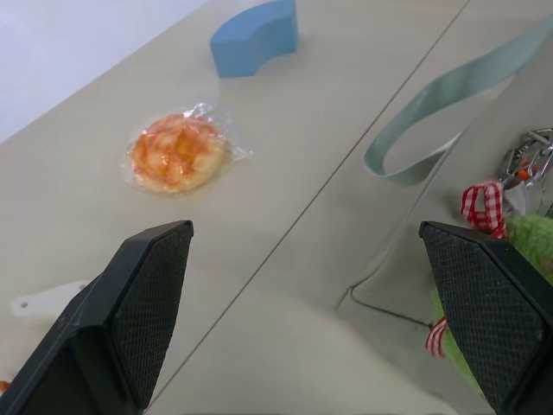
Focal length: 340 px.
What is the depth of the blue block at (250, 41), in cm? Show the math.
True size ≈ 11.5 cm
Edge pixels: (213, 55), (296, 25)
Size in pixels = sqrt((296 - 213)^2 + (55 - 25)^2) = 88 px
Depth = focal length * true size / size in pixels = 340 * 11.5 / 88 = 44.4 cm
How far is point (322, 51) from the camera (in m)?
0.450
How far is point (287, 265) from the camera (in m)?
0.272
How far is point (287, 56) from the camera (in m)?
0.454
